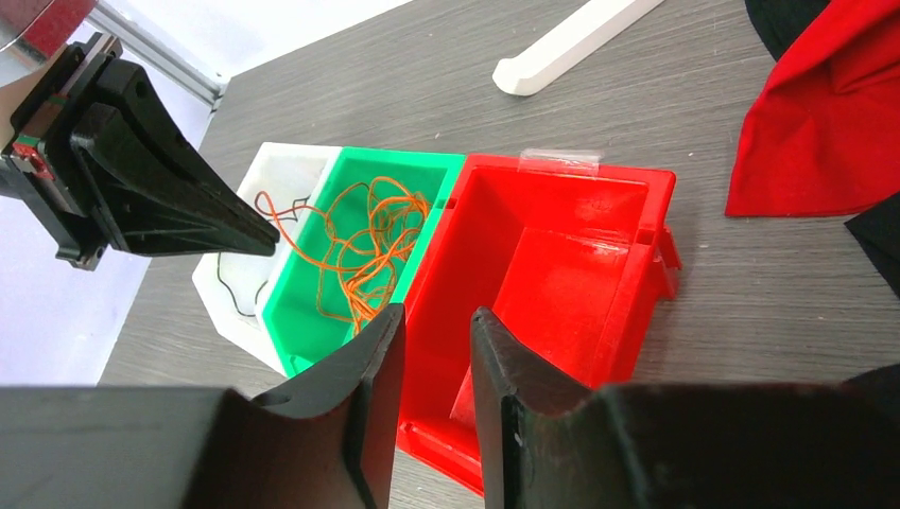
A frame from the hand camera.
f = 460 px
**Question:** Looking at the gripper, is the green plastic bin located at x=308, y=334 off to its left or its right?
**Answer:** I'm going with left.

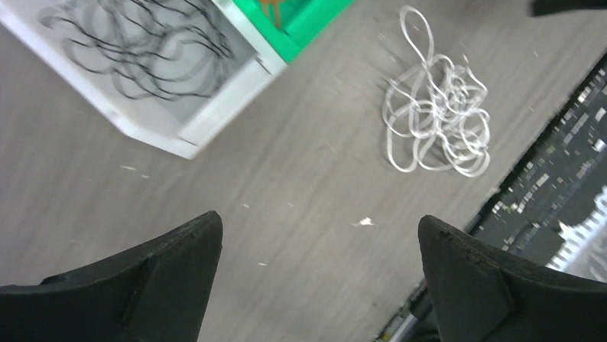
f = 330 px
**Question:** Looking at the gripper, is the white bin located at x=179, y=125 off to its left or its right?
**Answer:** I'm going with left.

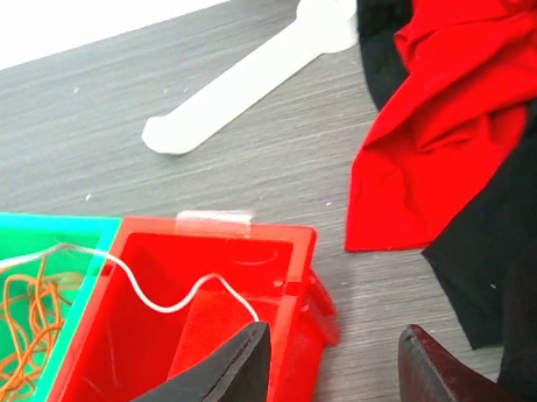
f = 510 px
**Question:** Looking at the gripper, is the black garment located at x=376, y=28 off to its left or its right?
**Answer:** I'm going with right.

